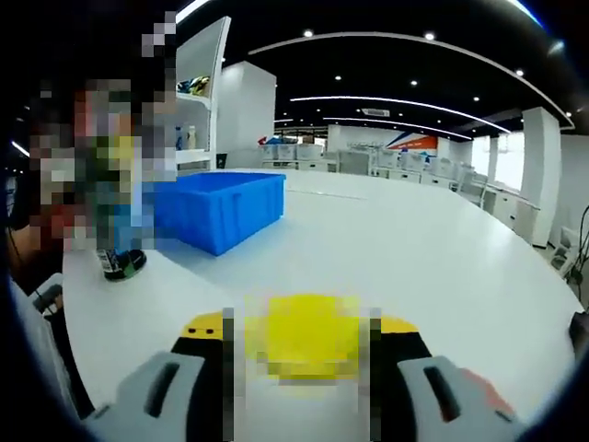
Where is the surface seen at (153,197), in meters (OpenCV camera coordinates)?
(-0.227, -0.037, 0.226)

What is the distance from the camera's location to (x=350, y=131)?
16.673ft

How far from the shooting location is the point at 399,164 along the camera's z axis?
2071 millimetres

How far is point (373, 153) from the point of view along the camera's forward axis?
6.900 feet

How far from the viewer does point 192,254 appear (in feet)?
0.68

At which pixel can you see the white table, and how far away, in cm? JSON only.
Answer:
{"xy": [386, 249], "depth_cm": 23.3}

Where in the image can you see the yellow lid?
(304, 339)

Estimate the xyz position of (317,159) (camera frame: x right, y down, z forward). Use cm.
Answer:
(17.7, -85.3, 256.1)

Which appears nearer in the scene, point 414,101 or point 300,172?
point 300,172

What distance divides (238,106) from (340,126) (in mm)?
3500

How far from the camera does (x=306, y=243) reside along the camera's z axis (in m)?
0.25

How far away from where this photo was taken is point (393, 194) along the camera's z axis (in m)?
0.56

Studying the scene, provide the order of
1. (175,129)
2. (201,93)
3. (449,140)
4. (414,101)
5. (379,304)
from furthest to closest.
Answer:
(449,140)
(414,101)
(175,129)
(201,93)
(379,304)

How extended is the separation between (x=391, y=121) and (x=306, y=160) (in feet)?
13.11

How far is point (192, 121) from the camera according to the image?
1.08 meters

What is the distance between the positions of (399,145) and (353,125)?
1.50m

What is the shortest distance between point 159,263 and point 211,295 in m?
0.10

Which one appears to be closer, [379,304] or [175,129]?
[379,304]

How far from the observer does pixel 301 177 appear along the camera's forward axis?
836 mm
